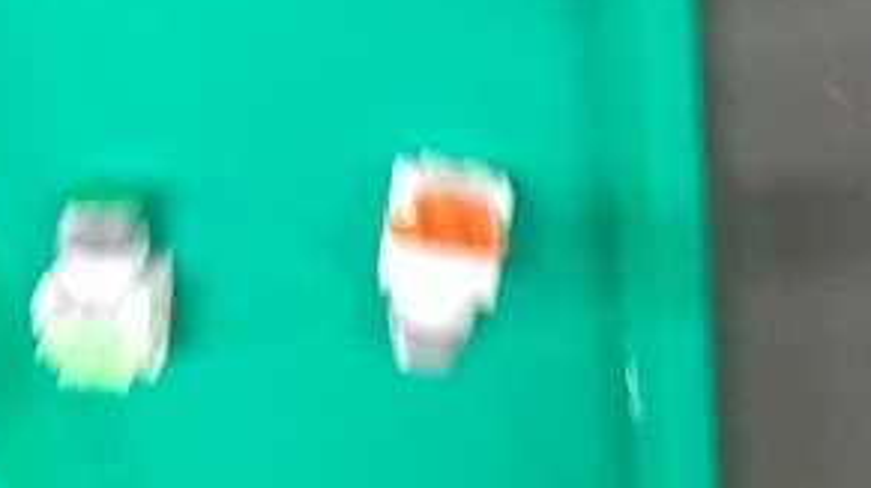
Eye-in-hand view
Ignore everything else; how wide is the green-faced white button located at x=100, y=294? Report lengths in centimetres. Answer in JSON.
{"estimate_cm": 4.4}

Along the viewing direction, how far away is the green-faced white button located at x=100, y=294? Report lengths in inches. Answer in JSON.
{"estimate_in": 14.8}

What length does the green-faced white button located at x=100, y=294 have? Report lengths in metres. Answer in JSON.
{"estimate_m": 0.064}

